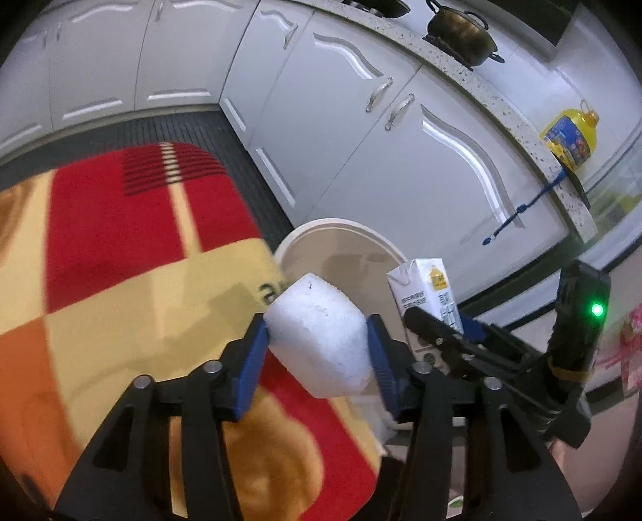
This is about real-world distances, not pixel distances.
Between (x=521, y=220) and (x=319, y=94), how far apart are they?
596mm

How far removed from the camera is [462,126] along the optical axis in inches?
14.12

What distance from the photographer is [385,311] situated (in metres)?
0.439

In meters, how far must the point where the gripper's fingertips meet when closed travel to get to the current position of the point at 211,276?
0.087

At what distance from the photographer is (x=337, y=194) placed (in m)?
0.659

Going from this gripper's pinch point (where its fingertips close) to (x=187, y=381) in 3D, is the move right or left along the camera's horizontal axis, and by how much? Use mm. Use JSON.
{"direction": "left", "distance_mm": 43}

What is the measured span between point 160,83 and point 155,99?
0.084 meters

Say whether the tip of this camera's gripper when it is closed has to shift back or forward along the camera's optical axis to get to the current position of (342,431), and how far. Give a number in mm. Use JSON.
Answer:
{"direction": "forward", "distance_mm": 20}

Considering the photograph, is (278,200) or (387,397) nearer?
(387,397)

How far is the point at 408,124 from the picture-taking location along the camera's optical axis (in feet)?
1.452

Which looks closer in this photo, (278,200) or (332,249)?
(332,249)

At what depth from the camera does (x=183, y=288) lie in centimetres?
15.1

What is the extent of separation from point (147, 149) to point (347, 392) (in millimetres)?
275

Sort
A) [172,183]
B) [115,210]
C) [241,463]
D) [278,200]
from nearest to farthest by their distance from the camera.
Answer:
[241,463]
[115,210]
[172,183]
[278,200]

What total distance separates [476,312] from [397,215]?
0.934ft

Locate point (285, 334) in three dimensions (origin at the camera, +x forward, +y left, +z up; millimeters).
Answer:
(113, 15, -34)

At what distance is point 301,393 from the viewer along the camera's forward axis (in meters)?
0.154

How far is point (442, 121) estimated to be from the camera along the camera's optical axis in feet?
1.266

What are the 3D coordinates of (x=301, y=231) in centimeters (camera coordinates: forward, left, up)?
(32.0, 2.1, 3.9)

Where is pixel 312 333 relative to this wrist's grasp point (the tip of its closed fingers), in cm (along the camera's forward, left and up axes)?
(-2.2, 0.2, 0.2)

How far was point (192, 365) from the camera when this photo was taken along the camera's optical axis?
0.428 ft

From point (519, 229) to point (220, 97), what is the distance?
1.381 metres

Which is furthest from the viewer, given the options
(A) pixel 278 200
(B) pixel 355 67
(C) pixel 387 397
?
(A) pixel 278 200

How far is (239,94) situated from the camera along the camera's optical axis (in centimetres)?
88.5

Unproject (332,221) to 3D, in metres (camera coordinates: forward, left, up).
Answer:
(0.358, -0.021, 0.060)

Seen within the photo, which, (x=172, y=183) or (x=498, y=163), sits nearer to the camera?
(x=172, y=183)

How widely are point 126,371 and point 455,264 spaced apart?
21.44 inches
